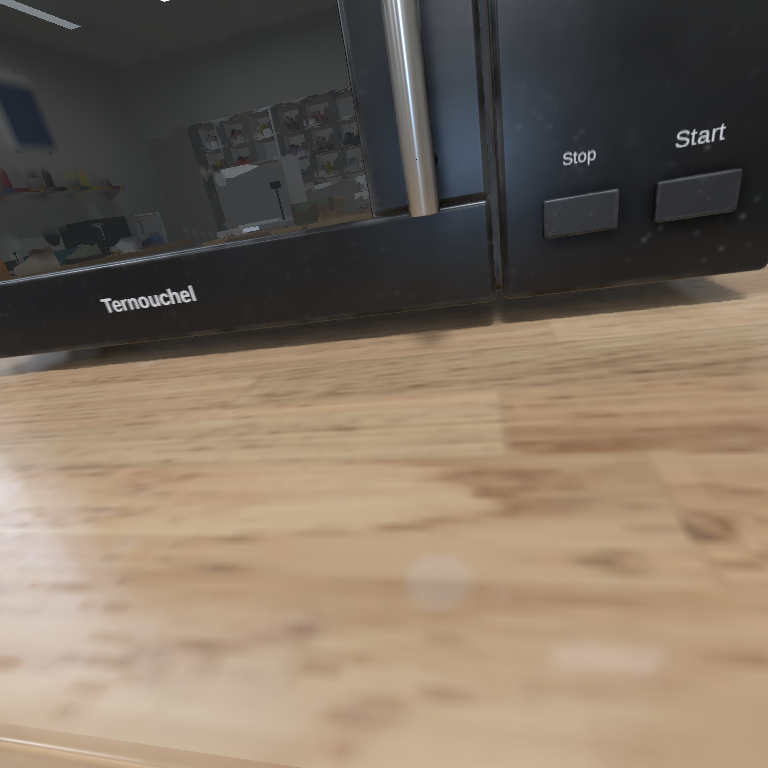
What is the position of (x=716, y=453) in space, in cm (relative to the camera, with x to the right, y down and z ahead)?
(8.2, 1.7, 10.5)

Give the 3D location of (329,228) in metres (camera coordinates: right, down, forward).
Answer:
(-0.027, -0.076, 0.208)

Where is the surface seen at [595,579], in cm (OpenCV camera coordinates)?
(4.0, 3.7, 7.9)

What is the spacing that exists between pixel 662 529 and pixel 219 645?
0.091 meters

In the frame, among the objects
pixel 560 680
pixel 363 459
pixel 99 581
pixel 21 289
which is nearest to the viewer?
pixel 560 680

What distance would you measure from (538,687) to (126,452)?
155 millimetres

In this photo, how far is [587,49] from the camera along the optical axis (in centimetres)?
16.2

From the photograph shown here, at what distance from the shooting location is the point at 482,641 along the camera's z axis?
0.072m

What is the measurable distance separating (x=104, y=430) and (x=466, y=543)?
0.165 meters

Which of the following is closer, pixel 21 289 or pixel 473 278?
pixel 473 278

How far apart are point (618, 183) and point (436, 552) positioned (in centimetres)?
17.2

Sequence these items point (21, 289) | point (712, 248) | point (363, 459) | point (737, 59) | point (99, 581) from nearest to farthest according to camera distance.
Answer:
point (99, 581)
point (363, 459)
point (737, 59)
point (712, 248)
point (21, 289)

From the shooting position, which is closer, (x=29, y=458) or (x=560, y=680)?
(x=560, y=680)

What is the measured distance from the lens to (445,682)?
0.222ft

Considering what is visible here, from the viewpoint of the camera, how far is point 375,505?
0.357ft

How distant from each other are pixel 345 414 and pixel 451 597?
0.087 m

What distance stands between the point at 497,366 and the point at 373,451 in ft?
0.233

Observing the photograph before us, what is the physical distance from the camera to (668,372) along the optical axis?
0.478ft

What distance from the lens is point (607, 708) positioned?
0.061 metres

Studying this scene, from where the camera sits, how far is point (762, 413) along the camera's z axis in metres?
0.116

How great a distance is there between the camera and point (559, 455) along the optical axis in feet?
0.376

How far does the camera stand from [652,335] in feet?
0.578

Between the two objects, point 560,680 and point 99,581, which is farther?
point 99,581
